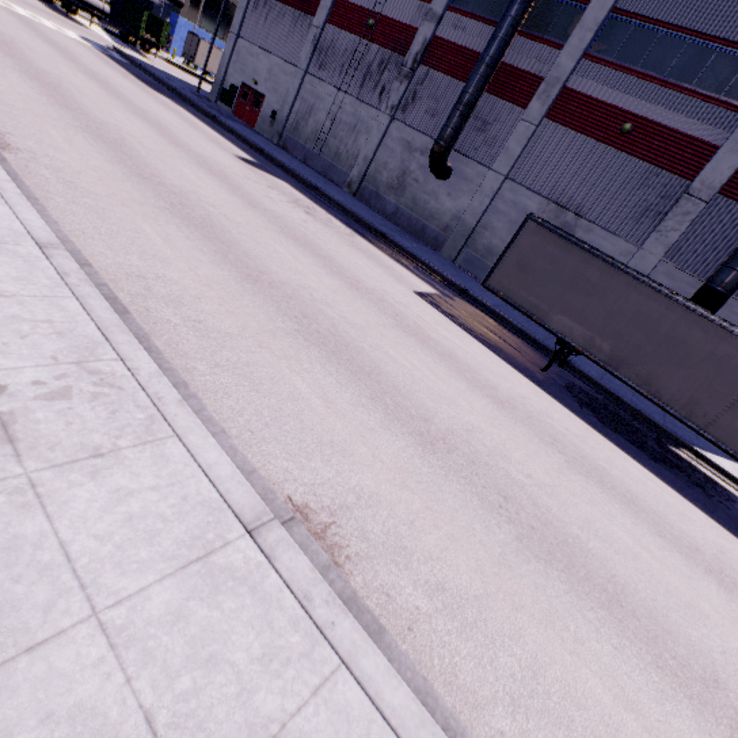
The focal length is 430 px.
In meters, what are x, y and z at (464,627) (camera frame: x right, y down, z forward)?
(0.96, 2.61, 4.57)

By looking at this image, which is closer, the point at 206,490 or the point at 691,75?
the point at 206,490

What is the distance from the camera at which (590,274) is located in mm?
13470

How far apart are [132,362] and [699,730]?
24.5 ft

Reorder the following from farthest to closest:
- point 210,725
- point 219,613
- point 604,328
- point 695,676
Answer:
point 604,328
point 695,676
point 219,613
point 210,725

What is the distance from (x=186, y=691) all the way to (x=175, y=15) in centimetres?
7862

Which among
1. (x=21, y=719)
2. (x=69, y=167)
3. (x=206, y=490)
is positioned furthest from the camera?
(x=69, y=167)

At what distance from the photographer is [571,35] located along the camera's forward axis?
1913 cm

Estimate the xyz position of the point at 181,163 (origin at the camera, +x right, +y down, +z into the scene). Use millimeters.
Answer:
(-6280, -6883, 13980)

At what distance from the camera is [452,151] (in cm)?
2296

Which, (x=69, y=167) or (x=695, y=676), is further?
(x=69, y=167)

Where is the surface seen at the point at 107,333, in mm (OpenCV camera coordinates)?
(-3069, -435, 4994)

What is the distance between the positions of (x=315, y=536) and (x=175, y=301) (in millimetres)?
4443

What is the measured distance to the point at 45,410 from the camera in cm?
380

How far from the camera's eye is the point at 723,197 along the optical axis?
1726 centimetres

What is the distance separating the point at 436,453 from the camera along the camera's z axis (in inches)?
277

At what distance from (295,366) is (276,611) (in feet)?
13.5

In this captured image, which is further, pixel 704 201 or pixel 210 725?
pixel 704 201

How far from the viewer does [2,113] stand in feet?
32.1

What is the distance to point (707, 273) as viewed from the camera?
17.9 metres

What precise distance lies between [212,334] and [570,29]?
22963 millimetres

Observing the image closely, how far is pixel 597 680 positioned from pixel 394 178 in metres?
24.9

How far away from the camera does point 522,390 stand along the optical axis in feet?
39.3
